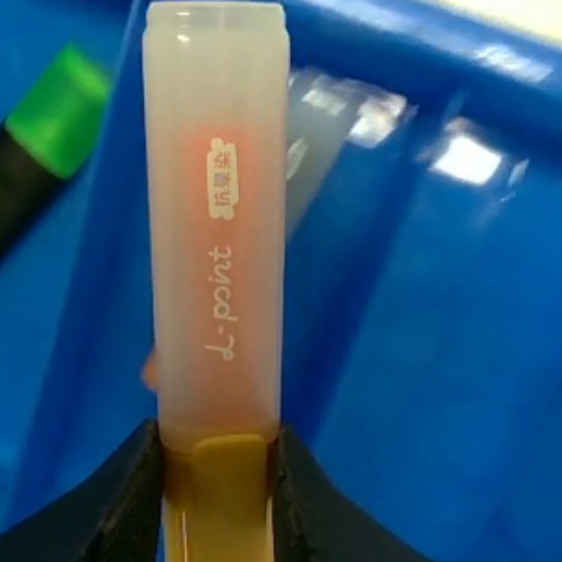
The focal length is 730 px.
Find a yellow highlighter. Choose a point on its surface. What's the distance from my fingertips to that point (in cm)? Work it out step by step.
Where the fingertips would meet: at (219, 437), depth ~ 14.9 cm
Yellow highlighter: at (215, 54), depth ~ 11.2 cm
Forward = object depth - fingertip depth = 11.2 - 14.9 = -3.7 cm
Right of the fingertips ~ 0.1 cm
Down from the fingertips ~ -6.3 cm
Total distance = sqrt(forward**2 + right**2 + down**2) = sqrt((-3.7)**2 + 0.1**2 + (-6.3)**2) = 7.3 cm
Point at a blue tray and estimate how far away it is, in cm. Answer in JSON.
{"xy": [538, 341], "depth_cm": 25.0}
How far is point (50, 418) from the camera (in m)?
0.237
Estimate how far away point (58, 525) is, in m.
0.091
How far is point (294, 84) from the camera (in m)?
0.219
